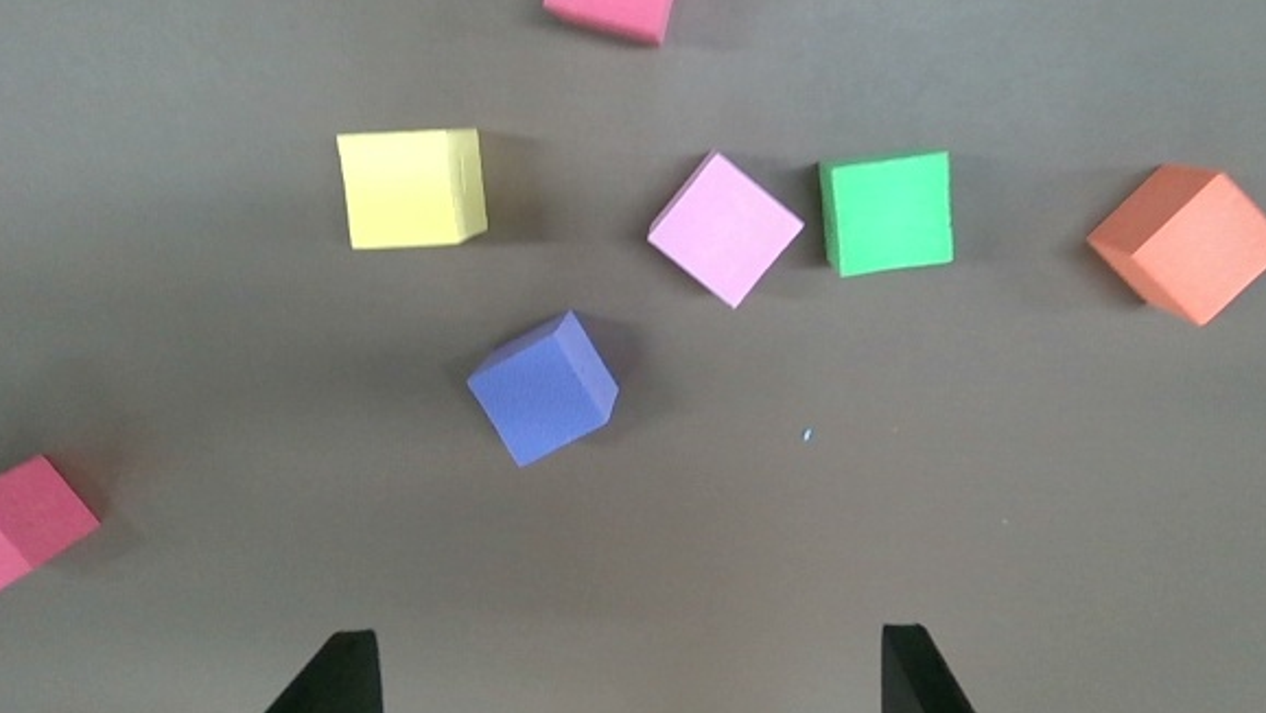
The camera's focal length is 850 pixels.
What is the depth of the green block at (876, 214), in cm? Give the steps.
Physical span: about 6.6 cm
Edges: (826, 220), (950, 207)
Span in the image = sqrt((950 - 826)^2 + (220 - 207)^2) = 125 px
Distance = focal length * physical span / span in the image = 850 * 6.6 / 125 = 44.9 cm
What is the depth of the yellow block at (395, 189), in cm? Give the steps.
Physical span: about 7.5 cm
Edges: (346, 192), (482, 185)
Span in the image = sqrt((482 - 346)^2 + (192 - 185)^2) = 136 px
Distance = focal length * physical span / span in the image = 850 * 7.5 / 136 = 46.9 cm
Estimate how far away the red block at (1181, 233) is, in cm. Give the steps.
Physical span: about 8.0 cm
Edges: (1138, 188), (1238, 292)
Span in the image = sqrt((1238 - 1138)^2 + (292 - 188)^2) = 144 px
Distance = focal length * physical span / span in the image = 850 * 8.0 / 144 = 47.2 cm
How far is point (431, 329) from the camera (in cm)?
53.6
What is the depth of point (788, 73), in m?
0.493
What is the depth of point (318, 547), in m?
0.573
